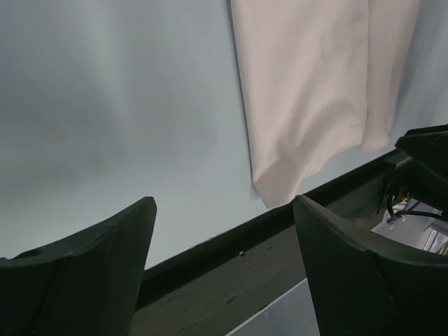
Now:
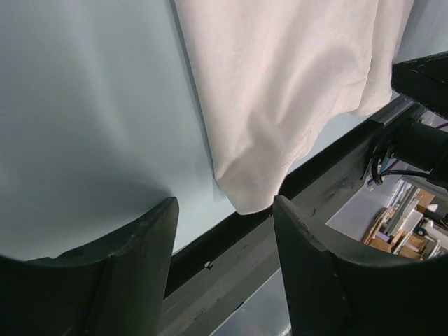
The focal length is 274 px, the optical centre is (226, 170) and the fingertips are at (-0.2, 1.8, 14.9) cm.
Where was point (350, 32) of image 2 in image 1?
[348, 91]
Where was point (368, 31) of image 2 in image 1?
[362, 91]
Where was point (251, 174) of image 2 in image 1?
[276, 179]
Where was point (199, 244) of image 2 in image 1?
[235, 235]
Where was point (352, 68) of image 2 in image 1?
[352, 115]
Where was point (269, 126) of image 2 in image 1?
[290, 148]
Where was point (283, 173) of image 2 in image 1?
[299, 179]
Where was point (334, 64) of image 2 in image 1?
[338, 110]
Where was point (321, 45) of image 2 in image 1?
[327, 99]
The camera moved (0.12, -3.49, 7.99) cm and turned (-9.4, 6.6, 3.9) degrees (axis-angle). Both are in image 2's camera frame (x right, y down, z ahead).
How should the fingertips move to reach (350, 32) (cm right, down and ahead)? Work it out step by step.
In image 1: (348, 91)
Lens distortion: small
With the camera's turn undone = (348, 91) rotated by (9.4, -6.6, -3.9) degrees = (311, 37)
Shift in x = 311 - 350 = -39 px
Pixels from centre = 311 - 226 = 85 px
Depth = (focal length * move right - pixels from centre * move ahead) / shift = (274 * 0.12 - 85 * 7.99) / (-39) = (32.88 - 679.15) / (-39) = -646.27 / (-39) = 16.6 cm
Right of the camera = (x - centre x) * depth / focal length = (350 - 226) * 16.6 / 274 = 7.5 cm
Down from the camera = (y - centre y) * depth / focal length = (32 - 170) * 16.6 / 274 = -8.4 cm
Offset = (right, down, depth) - fingertips = (7.5, -8.4, 16.6) - (-0.2, 1.8, 14.9) = (7.7, -10.2, 1.7) cm
If I closed now, would that point be between the fingertips? no
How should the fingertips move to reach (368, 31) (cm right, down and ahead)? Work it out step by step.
In image 1: (362, 91)
Lens distortion: small
With the camera's turn undone = (362, 91) rotated by (9.4, -6.6, -3.9) degrees = (325, 36)
Shift in x = 325 - 368 = -43 px
Pixels from centre = 325 - 226 = 99 px
Depth = (focal length * move right - pixels from centre * move ahead) / shift = (274 * 0.12 - 99 * 7.99) / (-43) = (32.88 - 791.01) / (-43) = -758.13 / (-43) = 17.6 cm
Right of the camera = (x - centre x) * depth / focal length = (368 - 226) * 17.6 / 274 = 9.1 cm
Down from the camera = (y - centre y) * depth / focal length = (31 - 170) * 17.6 / 274 = -8.9 cm
Offset = (right, down, depth) - fingertips = (9.1, -8.9, 17.6) - (-0.2, 1.8, 14.9) = (9.3, -10.7, 2.7) cm
If I closed now, would that point be between the fingertips? no
